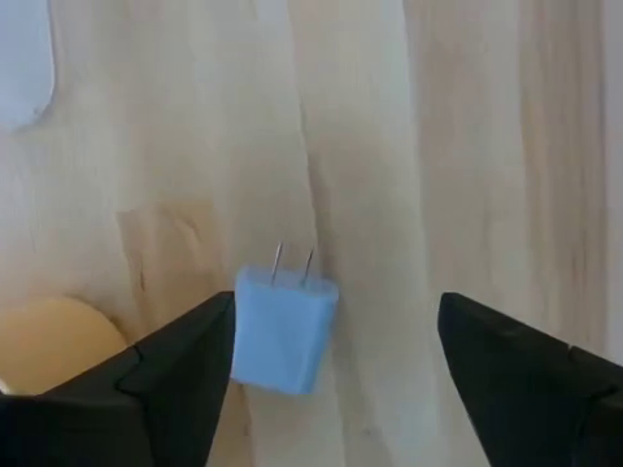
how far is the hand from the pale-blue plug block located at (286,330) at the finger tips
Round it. That's about 6 centimetres.
